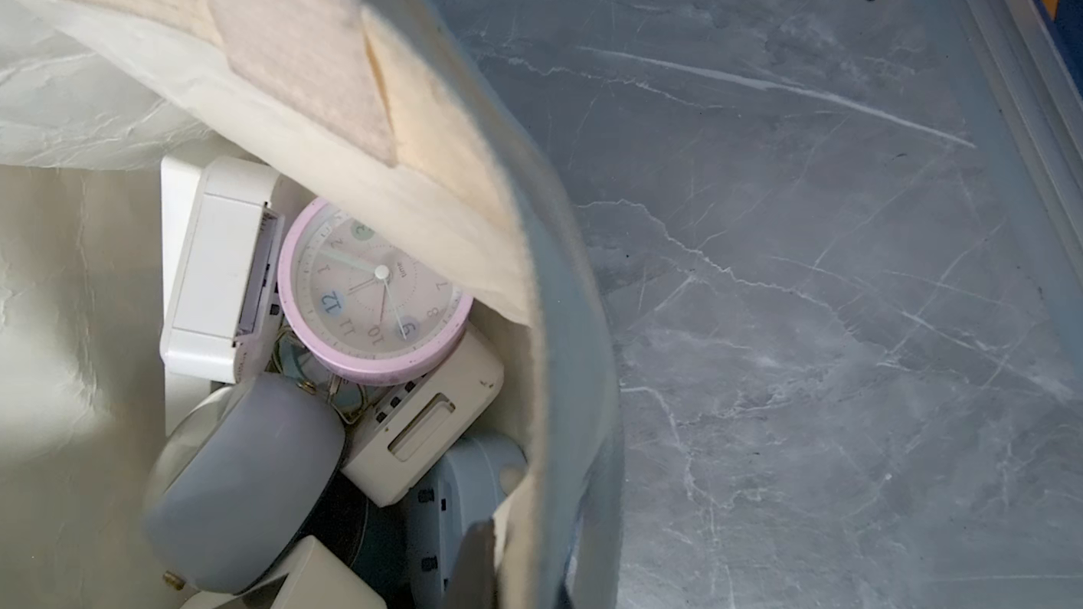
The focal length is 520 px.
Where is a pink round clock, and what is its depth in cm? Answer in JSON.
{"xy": [375, 314], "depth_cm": 22.0}
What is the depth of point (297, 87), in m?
0.086
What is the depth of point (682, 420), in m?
0.301
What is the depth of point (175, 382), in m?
0.240
